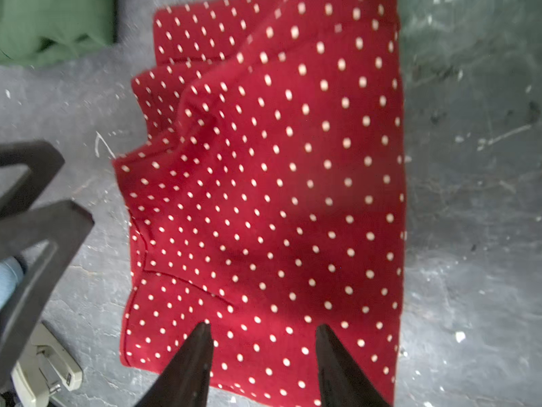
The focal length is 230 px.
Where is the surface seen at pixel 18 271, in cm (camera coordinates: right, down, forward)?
(-34.5, 8.6, 30.0)

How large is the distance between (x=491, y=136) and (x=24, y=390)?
465 millimetres

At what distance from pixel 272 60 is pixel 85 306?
326 mm

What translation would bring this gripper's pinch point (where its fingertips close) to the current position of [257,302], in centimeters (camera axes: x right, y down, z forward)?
(-0.6, 0.1, 3.2)

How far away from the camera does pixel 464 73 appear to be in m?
0.129

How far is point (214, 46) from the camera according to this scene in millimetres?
163

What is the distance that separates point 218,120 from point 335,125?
72 mm

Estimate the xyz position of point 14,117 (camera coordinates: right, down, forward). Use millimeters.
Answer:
(-347, -108, 298)

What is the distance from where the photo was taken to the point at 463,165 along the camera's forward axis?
0.132 m

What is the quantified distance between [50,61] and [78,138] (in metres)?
0.087

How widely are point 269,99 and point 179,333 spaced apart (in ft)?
0.482

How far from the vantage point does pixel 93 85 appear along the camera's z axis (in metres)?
0.237

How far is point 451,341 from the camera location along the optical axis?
139 millimetres

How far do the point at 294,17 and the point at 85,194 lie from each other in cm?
27.6

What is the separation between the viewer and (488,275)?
131 millimetres

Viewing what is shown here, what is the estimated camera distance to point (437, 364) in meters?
0.143

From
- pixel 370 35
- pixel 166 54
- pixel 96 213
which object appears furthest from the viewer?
pixel 96 213

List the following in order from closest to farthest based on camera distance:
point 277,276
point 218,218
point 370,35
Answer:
point 370,35
point 277,276
point 218,218

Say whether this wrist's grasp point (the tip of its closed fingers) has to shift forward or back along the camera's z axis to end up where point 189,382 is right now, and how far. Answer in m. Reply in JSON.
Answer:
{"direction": "back", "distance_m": 0.026}

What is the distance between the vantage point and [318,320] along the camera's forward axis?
0.114 m

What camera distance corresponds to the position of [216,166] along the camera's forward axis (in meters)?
0.149

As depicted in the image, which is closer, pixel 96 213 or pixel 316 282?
pixel 316 282

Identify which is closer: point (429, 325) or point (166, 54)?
point (429, 325)

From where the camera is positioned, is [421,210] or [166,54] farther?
[166,54]

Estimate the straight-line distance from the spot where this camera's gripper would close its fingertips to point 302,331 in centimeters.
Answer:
2.9

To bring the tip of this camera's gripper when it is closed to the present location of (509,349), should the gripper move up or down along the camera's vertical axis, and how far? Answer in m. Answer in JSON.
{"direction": "down", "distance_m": 0.025}

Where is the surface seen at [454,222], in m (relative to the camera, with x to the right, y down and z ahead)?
(0.106, 0.010, 0.135)
